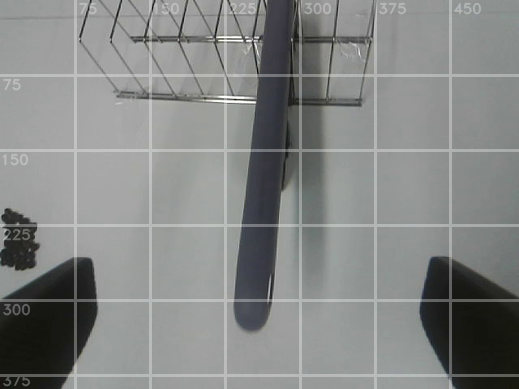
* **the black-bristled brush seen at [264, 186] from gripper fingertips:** 17.1 cm
